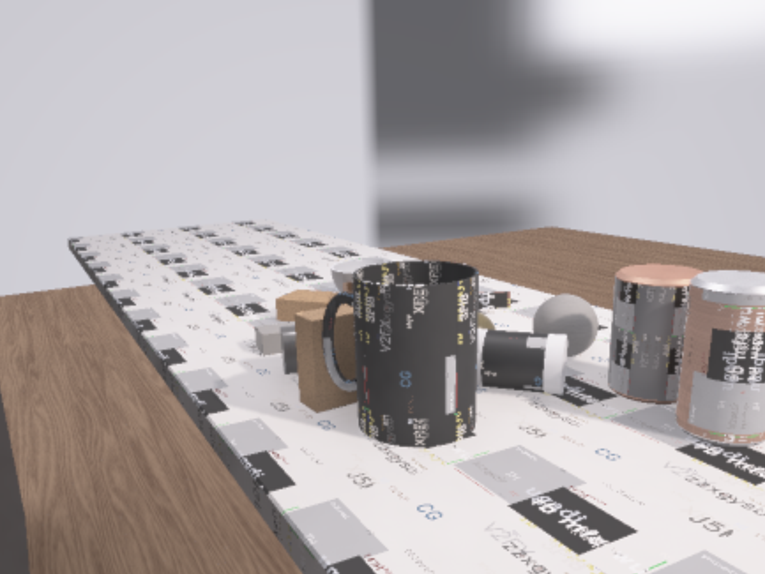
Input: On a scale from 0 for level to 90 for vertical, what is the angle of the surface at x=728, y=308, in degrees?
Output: 90 deg.
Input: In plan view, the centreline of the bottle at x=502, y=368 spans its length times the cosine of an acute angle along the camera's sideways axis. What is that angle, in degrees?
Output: 19 deg.
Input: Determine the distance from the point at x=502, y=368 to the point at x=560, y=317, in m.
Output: 0.116 m.
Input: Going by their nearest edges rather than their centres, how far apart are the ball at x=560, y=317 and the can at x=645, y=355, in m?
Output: 0.045 m.
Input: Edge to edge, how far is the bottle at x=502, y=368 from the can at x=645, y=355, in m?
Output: 0.037 m.
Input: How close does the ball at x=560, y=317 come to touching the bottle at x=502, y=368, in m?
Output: 0.049 m.
